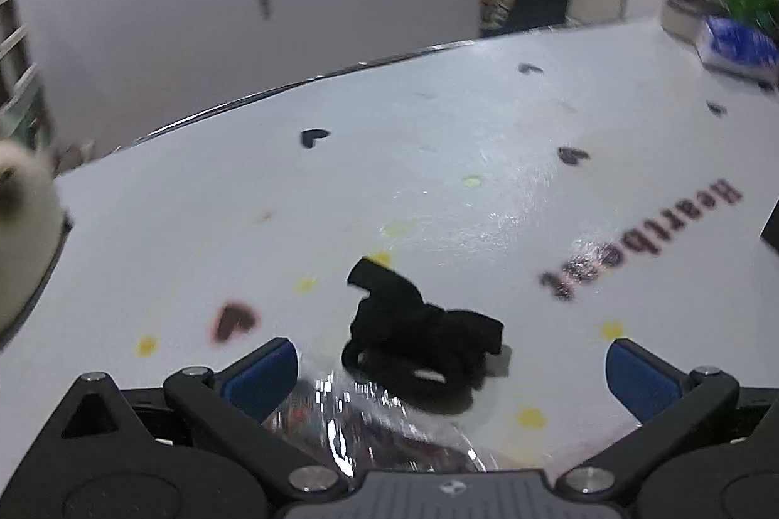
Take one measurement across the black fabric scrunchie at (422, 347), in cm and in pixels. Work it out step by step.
Physical span ≈ 7.5 cm
Opposite edges: (355, 315), (484, 378)
Span in pixels = sqrt((484 - 355)^2 + (378 - 315)^2) = 144 px
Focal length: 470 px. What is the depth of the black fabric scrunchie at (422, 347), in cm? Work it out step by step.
Depth = focal length * physical span / span in pixels = 470 * 7.5 / 144 = 24.5 cm
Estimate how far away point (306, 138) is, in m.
0.40
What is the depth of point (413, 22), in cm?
112.0
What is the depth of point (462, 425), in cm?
21.6
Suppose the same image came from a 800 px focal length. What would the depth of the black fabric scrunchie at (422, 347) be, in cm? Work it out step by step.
Depth = focal length * physical span / span in pixels = 800 * 7.5 / 144 = 41.7 cm
